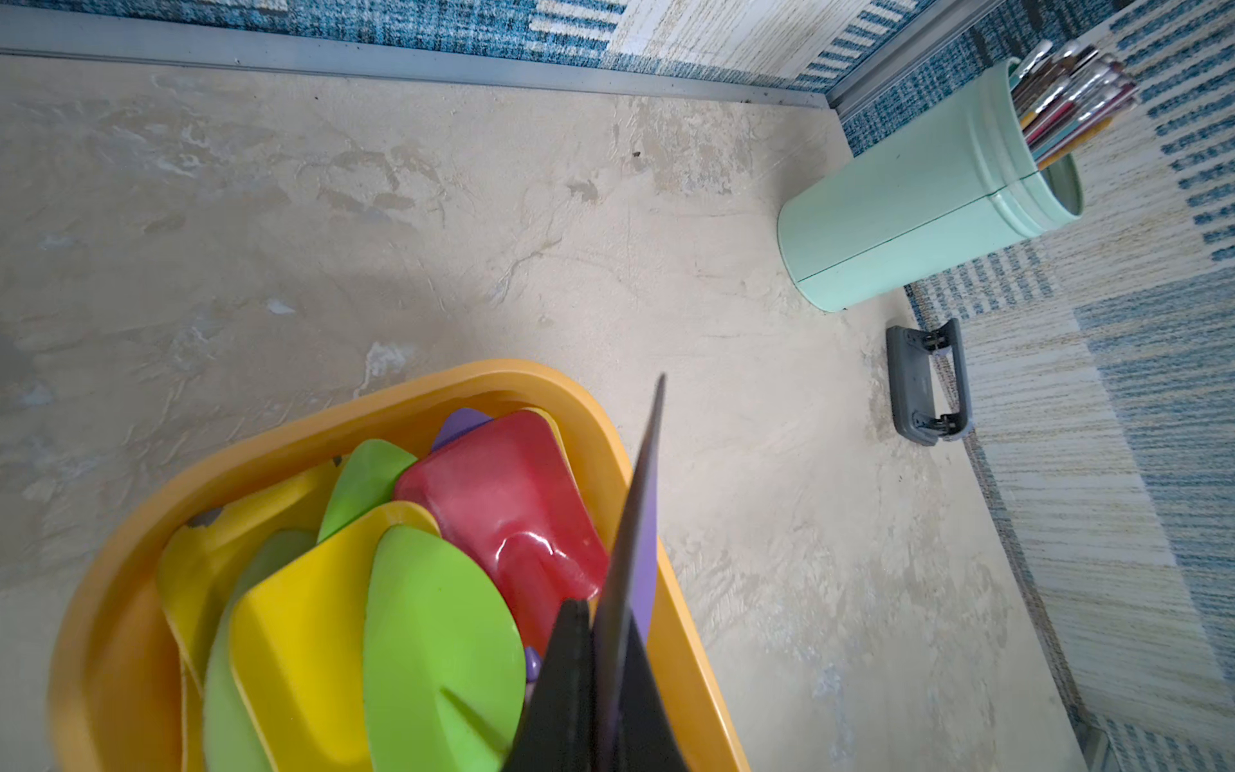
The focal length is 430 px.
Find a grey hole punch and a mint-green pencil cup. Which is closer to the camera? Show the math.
Grey hole punch: at (923, 427), depth ≈ 39.3 cm
Mint-green pencil cup: at (945, 194), depth ≈ 27.4 cm
Compare the depths: 27.4 < 39.3
Closer to the camera: mint-green pencil cup
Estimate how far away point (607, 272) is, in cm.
27.8
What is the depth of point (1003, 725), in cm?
38.1
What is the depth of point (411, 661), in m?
0.138
